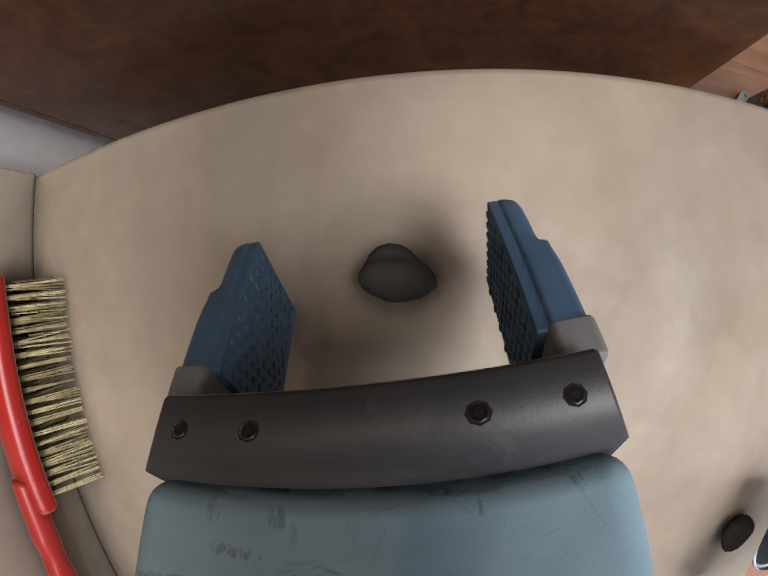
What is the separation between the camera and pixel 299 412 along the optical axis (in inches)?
2.63

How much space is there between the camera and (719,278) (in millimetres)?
143

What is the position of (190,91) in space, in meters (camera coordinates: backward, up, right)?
(-0.245, 0.159, -0.156)

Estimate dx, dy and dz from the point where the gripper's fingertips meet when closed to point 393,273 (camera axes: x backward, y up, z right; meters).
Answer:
(-0.015, -0.003, 0.005)

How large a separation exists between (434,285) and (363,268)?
0.097 feet

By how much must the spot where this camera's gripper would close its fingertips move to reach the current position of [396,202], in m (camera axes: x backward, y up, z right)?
(-0.030, 0.028, 0.007)

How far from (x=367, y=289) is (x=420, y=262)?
0.95 inches

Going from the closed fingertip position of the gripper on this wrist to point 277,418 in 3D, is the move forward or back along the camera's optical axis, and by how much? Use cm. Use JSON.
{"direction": "back", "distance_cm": 6.5}

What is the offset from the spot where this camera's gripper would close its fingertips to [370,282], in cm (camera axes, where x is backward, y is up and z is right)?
(-1.7, -0.7, -0.4)

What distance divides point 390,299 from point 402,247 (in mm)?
22

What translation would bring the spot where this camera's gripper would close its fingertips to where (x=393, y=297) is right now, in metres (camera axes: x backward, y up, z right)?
(-0.021, -0.013, 0.005)

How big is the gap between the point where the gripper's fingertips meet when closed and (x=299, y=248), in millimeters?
53

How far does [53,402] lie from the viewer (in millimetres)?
200

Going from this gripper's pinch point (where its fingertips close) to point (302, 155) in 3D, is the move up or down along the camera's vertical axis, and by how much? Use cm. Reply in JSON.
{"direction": "up", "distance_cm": 5.3}

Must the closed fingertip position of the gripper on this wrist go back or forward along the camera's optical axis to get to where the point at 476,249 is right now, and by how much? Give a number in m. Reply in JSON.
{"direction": "forward", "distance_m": 0.027}

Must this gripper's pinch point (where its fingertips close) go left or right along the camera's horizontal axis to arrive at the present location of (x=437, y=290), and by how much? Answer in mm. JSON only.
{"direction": "right", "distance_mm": 25}

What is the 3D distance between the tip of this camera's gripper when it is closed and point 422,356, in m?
0.055

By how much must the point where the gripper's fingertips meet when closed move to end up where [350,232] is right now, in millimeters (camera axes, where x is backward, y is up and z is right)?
(-33, 16, -13)

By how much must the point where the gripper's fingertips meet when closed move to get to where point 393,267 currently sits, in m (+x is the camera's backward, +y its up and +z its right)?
(-0.016, -0.001, 0.005)

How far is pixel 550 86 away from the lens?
5.86 inches
